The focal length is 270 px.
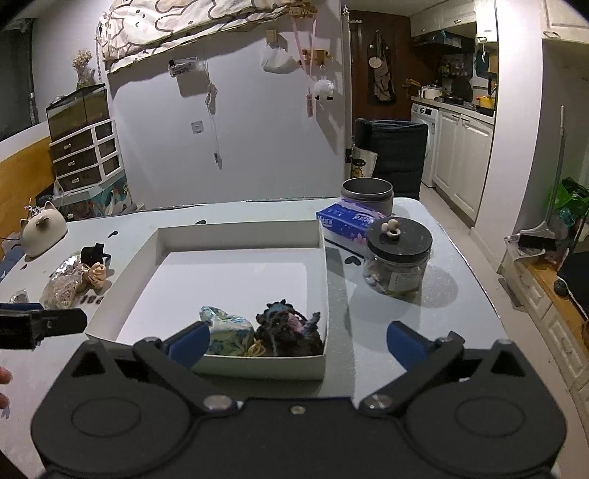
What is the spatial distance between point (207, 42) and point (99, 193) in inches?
33.71

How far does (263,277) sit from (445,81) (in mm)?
3335

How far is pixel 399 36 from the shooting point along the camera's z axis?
2.301 meters

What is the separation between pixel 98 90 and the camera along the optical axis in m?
0.894

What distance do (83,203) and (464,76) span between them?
336.2 cm

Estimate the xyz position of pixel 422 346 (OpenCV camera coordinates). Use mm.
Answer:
(47, 35, 94)

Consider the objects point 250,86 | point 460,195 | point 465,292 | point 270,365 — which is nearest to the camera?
point 270,365

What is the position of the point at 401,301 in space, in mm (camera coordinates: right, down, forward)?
(146, 66, 377)

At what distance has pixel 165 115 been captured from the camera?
1.078m

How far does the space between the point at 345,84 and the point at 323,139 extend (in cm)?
28.0

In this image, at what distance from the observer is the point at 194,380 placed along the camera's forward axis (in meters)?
0.063

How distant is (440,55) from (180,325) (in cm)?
369.1

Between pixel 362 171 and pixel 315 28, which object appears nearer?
pixel 315 28

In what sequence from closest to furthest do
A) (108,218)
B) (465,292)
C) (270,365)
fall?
1. (270,365)
2. (465,292)
3. (108,218)

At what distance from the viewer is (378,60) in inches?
99.18

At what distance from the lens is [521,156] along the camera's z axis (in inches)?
44.23

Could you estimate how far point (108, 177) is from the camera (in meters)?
1.080

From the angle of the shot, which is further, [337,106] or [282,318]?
[337,106]

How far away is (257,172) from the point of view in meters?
1.259

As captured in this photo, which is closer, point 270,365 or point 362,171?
point 270,365

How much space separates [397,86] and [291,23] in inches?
96.57

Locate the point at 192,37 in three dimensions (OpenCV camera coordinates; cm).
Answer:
(-46.1, -93.8, 82.3)

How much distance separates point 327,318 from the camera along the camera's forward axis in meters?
0.307
